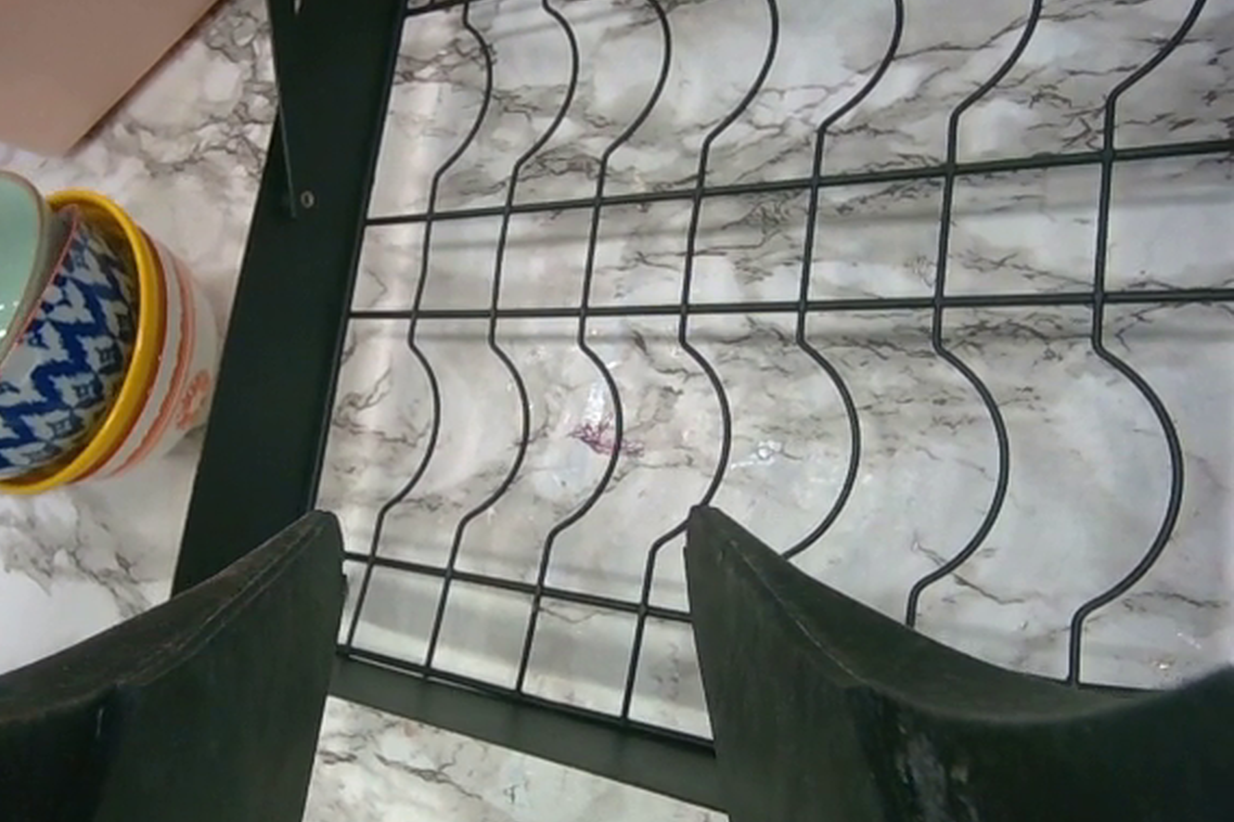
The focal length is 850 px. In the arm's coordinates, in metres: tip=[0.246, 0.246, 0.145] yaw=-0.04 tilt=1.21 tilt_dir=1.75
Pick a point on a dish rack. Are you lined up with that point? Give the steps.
Dish rack: at (797, 222)
Spot straight below the gripper: (746, 581)
Offset right in the image ≈ 0.027 m
Offset up in the image ≈ 0.110 m
Image right, in the arm's axes = (cos(yaw), sin(yaw)) = (cos(-0.04), sin(-0.04)) = (0.999, -0.040)
Image up, in the arm's axes = (-sin(yaw), cos(yaw)) = (0.040, 0.999)
Move = offset right * image right + offset up * image up = 0.027 * (0.999, -0.040) + 0.110 * (0.040, 0.999) = (0.031, 0.109) m
Goal = tip + move = (0.246, 0.246) + (0.031, 0.109) = (0.277, 0.355) m
Length of the move = sqrt(0.031^2 + 0.109^2) = 0.113 m
Lined up (within 0.02 m)? 0.113 >= 0.02, so no
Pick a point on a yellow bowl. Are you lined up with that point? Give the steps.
Yellow bowl: at (98, 207)
Spot straight below the gripper: (746, 581)
Offset right in the image ≈ -0.220 m
Offset up in the image ≈ 0.150 m
Image right, in the arm's axes = (cos(yaw), sin(yaw)) = (cos(-0.04), sin(-0.04)) = (0.999, -0.040)
Image up, in the arm's axes = (-sin(yaw), cos(yaw)) = (0.040, 0.999)
Move = offset right * image right + offset up * image up = -0.220 * (0.999, -0.040) + 0.150 * (0.040, 0.999) = (-0.214, 0.159) m
Goal = tip + move = (0.246, 0.246) + (-0.214, 0.159) = (0.032, 0.405) m
Length of the move = sqrt((-0.214)^2 + 0.159^2) = 0.267 m
Lined up (within 0.02 m)? 0.267 >= 0.02, so no
